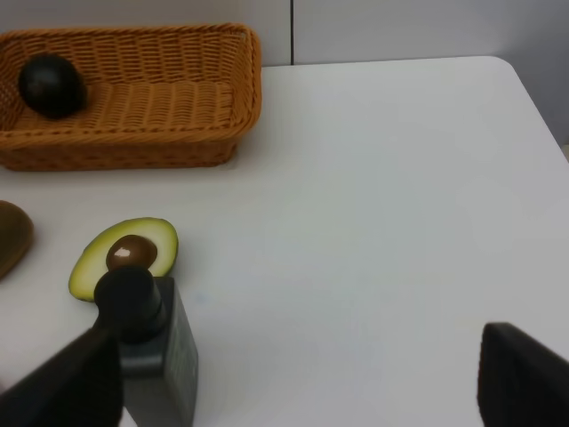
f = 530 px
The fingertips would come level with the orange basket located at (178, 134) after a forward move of 15 inches.
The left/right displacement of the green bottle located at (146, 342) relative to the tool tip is 3 inches left.
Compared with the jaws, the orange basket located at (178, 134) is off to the left.
